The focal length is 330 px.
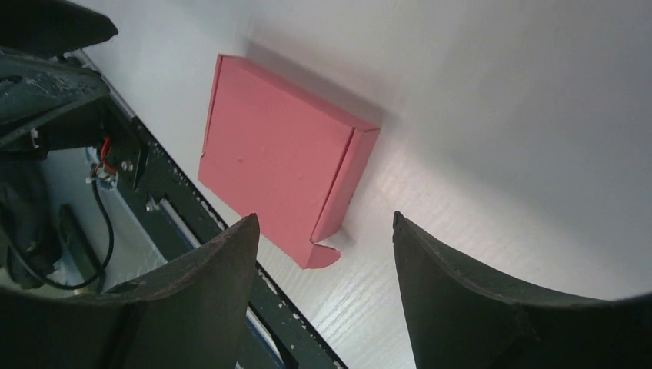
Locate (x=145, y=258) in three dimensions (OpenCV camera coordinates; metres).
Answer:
(-0.239, 0.096, 0.429)

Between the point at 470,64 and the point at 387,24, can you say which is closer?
the point at 470,64

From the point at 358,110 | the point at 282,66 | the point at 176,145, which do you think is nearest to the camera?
the point at 358,110

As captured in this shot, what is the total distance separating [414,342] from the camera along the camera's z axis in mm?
114

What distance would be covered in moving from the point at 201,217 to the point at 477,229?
26.3 centimetres

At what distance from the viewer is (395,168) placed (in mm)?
199

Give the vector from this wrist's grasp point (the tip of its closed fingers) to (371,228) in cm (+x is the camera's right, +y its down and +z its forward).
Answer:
(3.0, 1.2, 6.8)

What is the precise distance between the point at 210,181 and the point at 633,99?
0.259m

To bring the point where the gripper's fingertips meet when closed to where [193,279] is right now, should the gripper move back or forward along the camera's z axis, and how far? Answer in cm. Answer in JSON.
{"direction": "back", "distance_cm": 7.1}

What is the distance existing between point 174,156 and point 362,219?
228mm

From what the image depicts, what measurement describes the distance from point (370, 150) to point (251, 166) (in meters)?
0.087

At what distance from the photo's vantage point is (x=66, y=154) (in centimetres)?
53.0

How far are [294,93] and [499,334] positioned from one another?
7.10 inches

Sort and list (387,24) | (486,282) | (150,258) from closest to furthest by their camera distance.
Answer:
(486,282), (387,24), (150,258)

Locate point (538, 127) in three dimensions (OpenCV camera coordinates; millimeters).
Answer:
(97, -27, 152)

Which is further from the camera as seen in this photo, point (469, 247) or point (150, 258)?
point (150, 258)

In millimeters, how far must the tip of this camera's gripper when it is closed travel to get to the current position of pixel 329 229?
72

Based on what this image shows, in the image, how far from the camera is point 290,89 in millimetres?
214

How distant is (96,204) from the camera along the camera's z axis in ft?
1.633

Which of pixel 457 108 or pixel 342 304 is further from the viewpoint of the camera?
pixel 342 304

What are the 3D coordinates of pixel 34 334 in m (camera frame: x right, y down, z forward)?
(-0.036, 0.018, 0.040)

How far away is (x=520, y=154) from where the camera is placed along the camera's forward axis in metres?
0.159

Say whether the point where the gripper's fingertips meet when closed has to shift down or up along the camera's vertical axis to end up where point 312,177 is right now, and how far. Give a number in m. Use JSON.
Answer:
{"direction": "up", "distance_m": 0.021}

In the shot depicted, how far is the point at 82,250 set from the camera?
55.2 cm

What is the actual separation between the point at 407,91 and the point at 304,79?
0.076m

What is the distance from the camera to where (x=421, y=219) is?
0.196 metres

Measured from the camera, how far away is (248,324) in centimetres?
31.9
